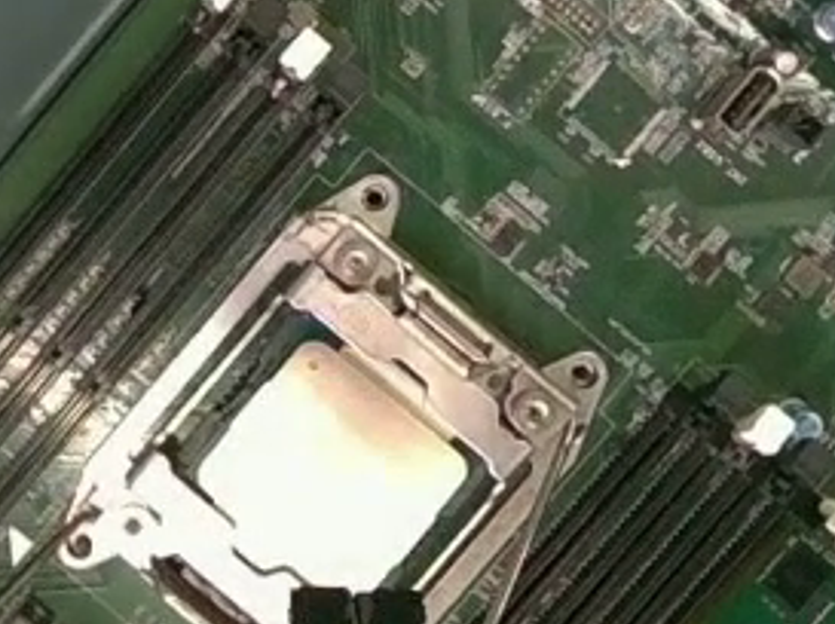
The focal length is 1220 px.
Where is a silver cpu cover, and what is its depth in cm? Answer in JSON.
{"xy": [337, 435], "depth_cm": 24.0}
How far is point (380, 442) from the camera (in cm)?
24.0
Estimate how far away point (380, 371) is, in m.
0.242
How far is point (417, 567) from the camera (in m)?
0.243
